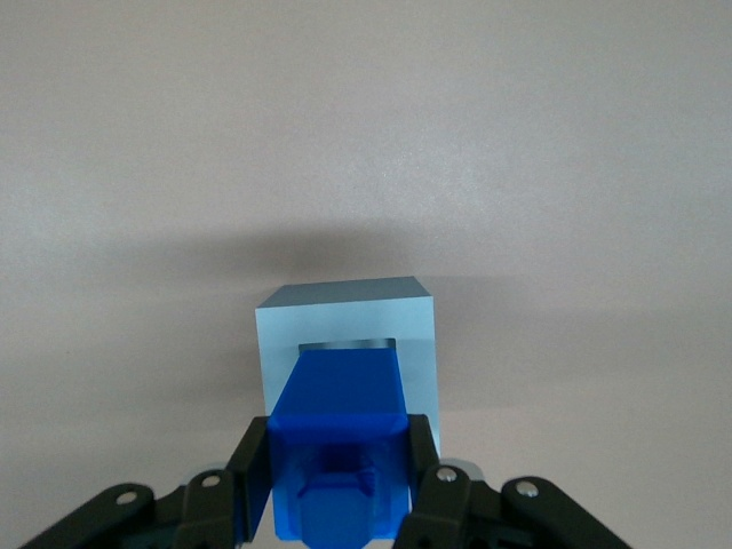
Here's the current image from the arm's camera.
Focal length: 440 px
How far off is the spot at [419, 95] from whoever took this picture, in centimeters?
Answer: 28.8 cm
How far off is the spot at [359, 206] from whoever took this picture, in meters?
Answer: 0.295 m
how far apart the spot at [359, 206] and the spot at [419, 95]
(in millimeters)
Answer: 82 mm
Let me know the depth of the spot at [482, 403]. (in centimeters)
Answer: 31.4 cm
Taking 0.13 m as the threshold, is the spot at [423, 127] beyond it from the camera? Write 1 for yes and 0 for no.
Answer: 1
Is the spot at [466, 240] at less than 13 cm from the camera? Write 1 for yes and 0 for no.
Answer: 0
